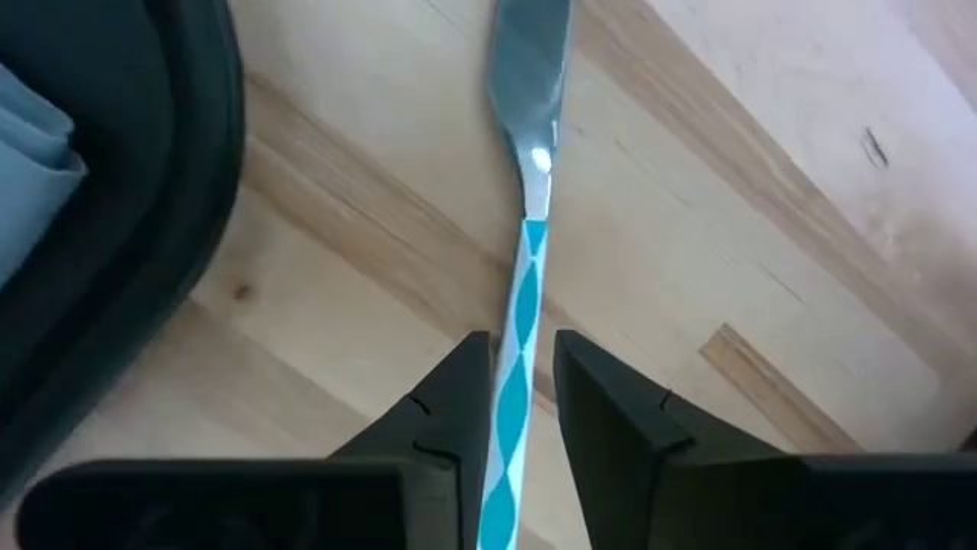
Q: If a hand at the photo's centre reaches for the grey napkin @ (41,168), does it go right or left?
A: Left
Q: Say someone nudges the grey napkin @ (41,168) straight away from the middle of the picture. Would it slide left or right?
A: Left
